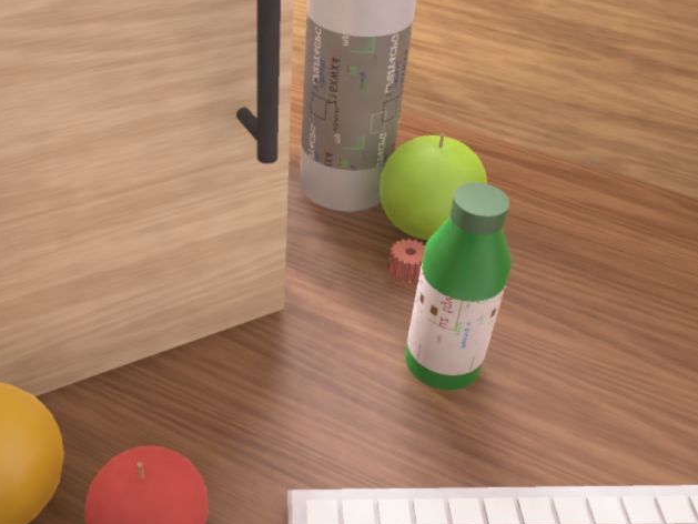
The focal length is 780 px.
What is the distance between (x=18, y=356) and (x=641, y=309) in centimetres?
42.0

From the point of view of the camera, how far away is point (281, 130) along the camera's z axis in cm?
43.5

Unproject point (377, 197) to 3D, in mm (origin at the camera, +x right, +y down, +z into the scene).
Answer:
(23, -53, 629)

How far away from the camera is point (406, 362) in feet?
1.667

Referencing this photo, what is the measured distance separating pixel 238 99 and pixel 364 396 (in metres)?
0.200

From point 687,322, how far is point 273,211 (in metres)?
0.306

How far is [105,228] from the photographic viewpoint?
1.354ft

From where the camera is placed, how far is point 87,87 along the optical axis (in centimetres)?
35.8

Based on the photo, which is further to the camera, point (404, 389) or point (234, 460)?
point (404, 389)

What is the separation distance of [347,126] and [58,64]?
0.865ft

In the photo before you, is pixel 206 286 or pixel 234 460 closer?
pixel 234 460

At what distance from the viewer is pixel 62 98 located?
354 millimetres

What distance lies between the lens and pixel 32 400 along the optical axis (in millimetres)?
391

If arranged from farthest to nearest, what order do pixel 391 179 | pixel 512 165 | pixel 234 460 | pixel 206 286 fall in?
pixel 512 165 > pixel 391 179 > pixel 206 286 > pixel 234 460

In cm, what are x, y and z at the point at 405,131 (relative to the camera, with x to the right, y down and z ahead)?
(5.2, -12.1, 72.1)

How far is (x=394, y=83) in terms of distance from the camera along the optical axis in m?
0.563

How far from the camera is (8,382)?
444 mm
